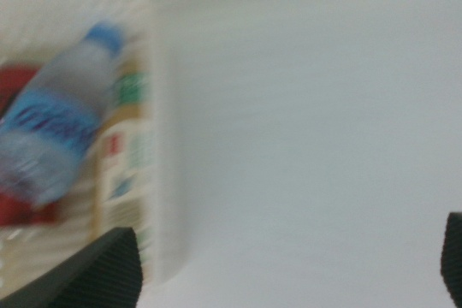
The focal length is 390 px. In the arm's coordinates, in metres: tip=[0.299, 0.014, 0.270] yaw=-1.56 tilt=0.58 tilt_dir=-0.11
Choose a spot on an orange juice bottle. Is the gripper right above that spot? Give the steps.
Orange juice bottle: pixel (124, 167)
Spot straight below the gripper: (261, 243)
Gap right in the picture: about -0.121 m
Gap up in the picture: about 0.071 m
Picture right, in the arm's axes = (cos(yaw), sin(yaw)) = (cos(-1.56), sin(-1.56)) = (0.011, -1.000)
Picture up, in the arm's axes = (-sin(yaw), cos(yaw)) = (1.000, 0.011)
Move = gap right * picture right + gap up * picture up = -0.121 * (0.011, -1.000) + 0.071 * (1.000, 0.011) = (0.070, 0.122) m
Target = tip + move = (0.299, 0.014) + (0.070, 0.122) = (0.369, 0.136) m
Distance to move = sqrt(0.070^2 + 0.122^2) = 0.141 m
Lined up (within 0.02 m)? 0.141 >= 0.02, so no
